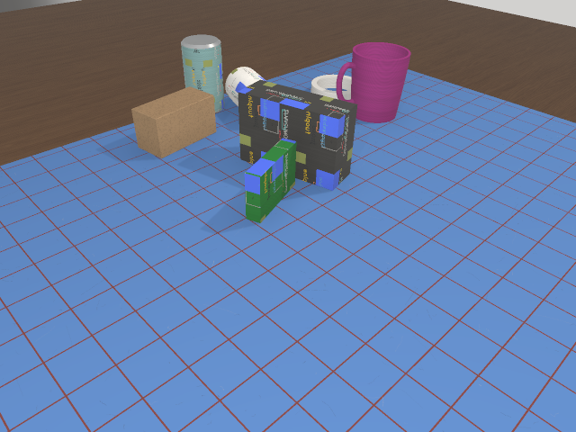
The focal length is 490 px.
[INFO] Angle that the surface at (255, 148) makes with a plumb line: 0°
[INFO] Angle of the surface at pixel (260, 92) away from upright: 89°
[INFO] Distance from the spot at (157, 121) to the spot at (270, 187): 21.5cm
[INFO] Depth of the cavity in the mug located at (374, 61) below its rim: 10.5cm
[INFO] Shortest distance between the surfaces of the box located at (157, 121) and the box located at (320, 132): 8.7cm
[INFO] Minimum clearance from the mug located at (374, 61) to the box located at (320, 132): 15.5cm
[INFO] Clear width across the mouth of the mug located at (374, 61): 8.8cm
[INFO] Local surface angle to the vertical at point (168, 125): 0°
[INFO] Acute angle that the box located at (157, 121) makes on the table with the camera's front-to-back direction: 37°
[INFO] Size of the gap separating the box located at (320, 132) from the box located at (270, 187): 1.6cm
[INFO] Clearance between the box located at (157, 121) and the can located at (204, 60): 3.0cm
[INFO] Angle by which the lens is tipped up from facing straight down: 54°
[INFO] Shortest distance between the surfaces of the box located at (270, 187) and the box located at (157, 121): 17.8cm
